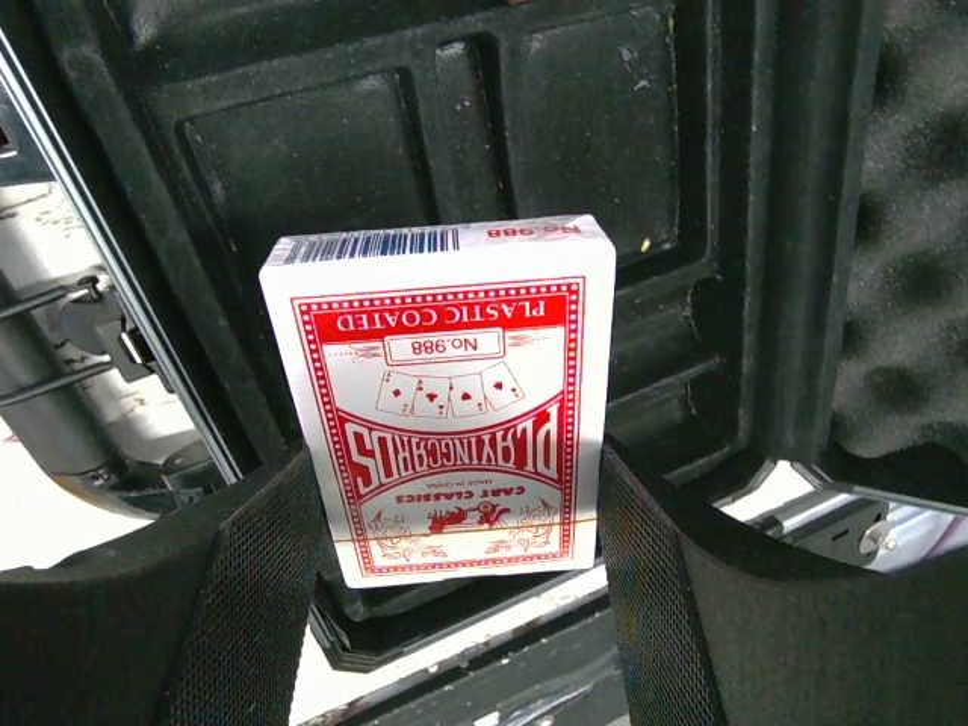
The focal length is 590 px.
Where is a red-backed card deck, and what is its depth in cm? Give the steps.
Position in the image: (445, 348)
Edges: (299, 414), (605, 392)
Size in the image = sqrt((605 - 299)**2 + (414 - 392)**2) = 307 px
True size ~ 6.4 cm
Distance = focal length * true size / size in the image = 590 * 6.4 / 307 = 12.3 cm
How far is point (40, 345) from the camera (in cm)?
17.1
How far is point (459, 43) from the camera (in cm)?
18.1
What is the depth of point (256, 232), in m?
0.188
